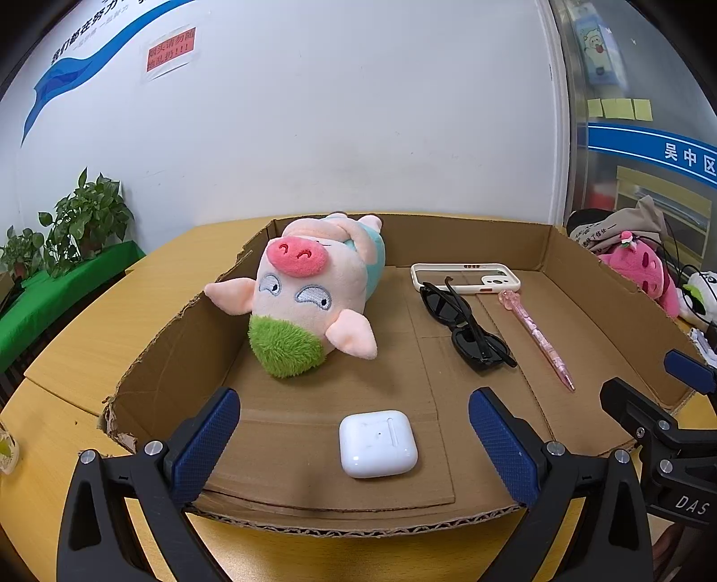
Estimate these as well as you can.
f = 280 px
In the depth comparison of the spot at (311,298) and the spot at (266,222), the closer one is the spot at (311,298).
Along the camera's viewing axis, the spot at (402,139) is 71 centimetres out.
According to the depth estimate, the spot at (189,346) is 17 centimetres from the camera.
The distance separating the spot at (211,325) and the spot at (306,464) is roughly 13 centimetres.
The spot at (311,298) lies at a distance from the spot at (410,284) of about 19 centimetres.
